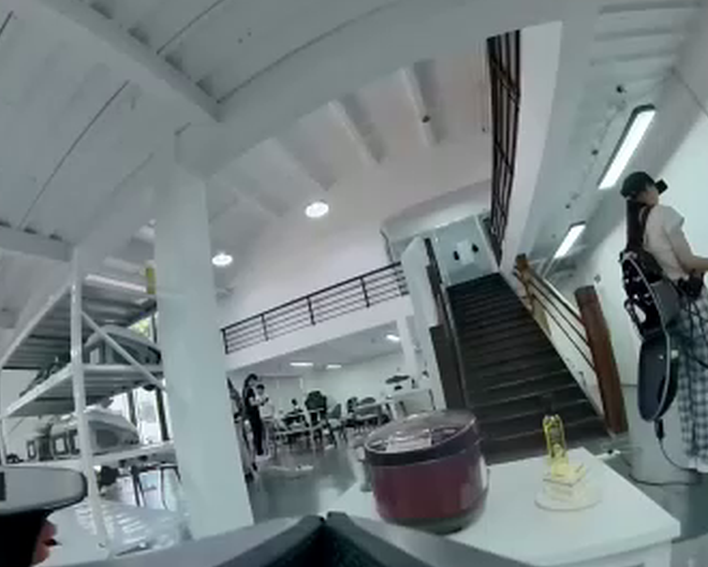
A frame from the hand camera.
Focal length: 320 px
Where along the depth axis is the rice cooker at column 425, row 471, counting from the camera?

0.53 m.

Looking at this photo, is the spot at pixel column 430, row 149 or the spot at pixel column 50, row 192 farther from where the picture was taken?

The spot at pixel column 430, row 149.

does the spot at pixel column 573, row 132 sit further than 1.7 m away from the lens
Yes or no?

Yes.

Tell me how far into the scene the spot at pixel column 127, row 217 sits, measured from the camera.

2.06 m.

How much larger is the depth of the spot at pixel column 393, row 318 than that of the spot at pixel column 410, row 76?

1.22 m.

How far does the spot at pixel column 455, row 129 lie from the point of view of this shot?

7.55 m.

Let me check the distance from the spot at pixel column 430, row 149 to the rice cooker at column 425, row 471.

8.55 m.

